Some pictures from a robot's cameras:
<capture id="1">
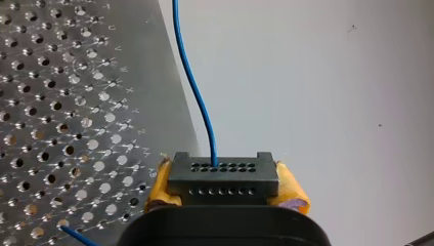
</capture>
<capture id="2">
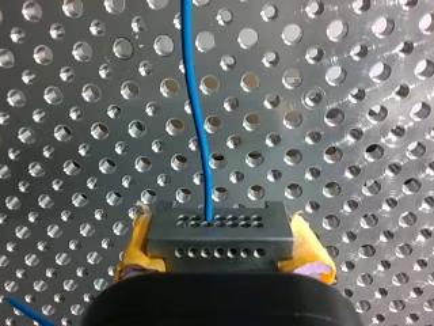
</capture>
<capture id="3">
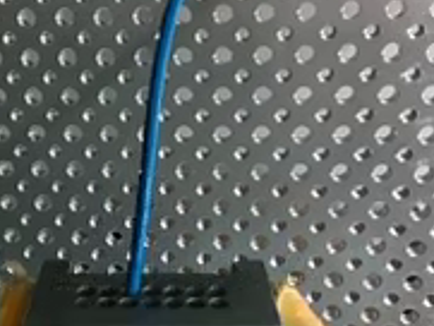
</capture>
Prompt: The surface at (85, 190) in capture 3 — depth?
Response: Roughly 0.389 metres.

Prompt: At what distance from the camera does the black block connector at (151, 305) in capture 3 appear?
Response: Roughly 0.118 metres.

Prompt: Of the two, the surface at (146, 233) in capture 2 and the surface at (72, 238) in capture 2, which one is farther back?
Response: The surface at (72, 238) in capture 2.

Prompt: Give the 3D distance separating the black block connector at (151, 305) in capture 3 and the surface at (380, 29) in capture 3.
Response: Roughly 0.271 metres.

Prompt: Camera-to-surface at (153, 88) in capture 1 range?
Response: Roughly 0.293 metres.

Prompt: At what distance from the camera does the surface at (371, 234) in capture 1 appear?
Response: Roughly 0.391 metres.

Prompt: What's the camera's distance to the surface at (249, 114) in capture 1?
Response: Roughly 0.340 metres.

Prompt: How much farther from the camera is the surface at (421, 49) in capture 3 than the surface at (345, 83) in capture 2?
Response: 0.164 metres.

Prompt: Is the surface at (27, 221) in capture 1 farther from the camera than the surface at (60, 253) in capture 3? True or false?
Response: False.

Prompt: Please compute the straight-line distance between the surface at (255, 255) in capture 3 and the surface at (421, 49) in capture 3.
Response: Roughly 0.132 metres.

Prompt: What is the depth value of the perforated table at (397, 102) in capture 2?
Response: Roughly 0.199 metres.

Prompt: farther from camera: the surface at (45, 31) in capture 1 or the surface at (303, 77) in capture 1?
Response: The surface at (303, 77) in capture 1.

